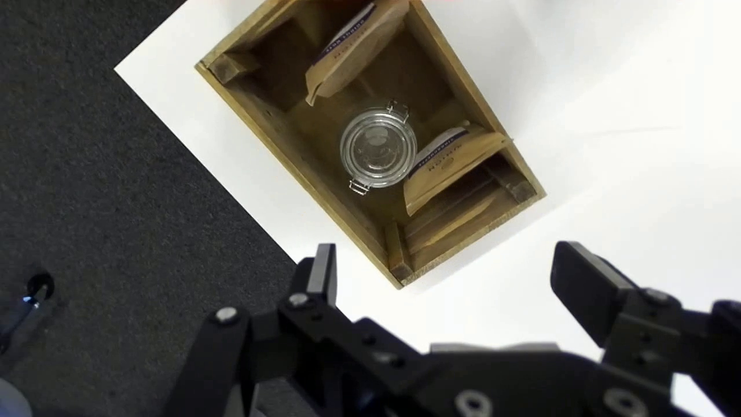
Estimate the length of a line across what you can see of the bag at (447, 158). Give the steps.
Actual size ≈ 11.7 cm
Edges: (404, 190), (486, 130)
Apparent size = √((486 − 404)² + (190 − 130)²) = 102 px
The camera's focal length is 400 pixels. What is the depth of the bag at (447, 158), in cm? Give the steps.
Depth = focal length × actual size / apparent size = 400 × 11.7 / 102 = 45.9 cm
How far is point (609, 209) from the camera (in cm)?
63.2
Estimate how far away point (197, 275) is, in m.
1.527
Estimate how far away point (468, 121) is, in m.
0.565
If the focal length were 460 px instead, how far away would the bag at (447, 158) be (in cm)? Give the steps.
Depth = focal length × actual size / apparent size = 460 × 11.7 / 102 = 52.8 cm
